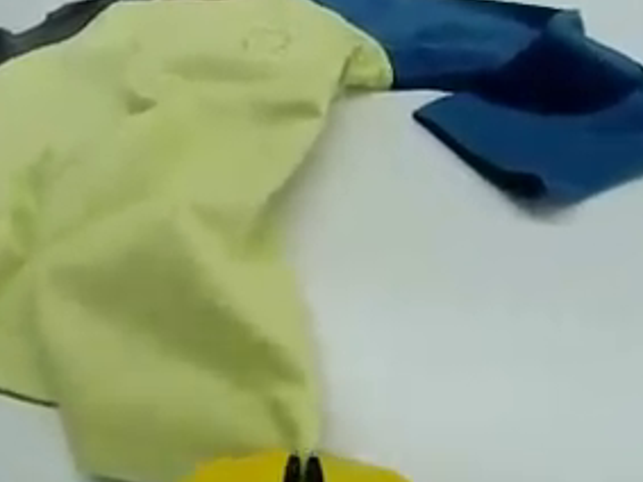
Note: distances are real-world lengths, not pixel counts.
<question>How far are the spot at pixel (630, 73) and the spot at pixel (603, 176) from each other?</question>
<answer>Around 69 mm</answer>
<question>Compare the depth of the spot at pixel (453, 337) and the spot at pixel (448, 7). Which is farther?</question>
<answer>The spot at pixel (448, 7)</answer>
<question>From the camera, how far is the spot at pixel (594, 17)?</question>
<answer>Around 305 mm</answer>
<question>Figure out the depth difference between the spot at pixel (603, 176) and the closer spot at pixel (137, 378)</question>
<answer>Around 64 mm</answer>
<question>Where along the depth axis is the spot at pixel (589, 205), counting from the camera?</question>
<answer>Around 187 mm</answer>
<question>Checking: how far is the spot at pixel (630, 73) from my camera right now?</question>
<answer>Around 206 mm</answer>
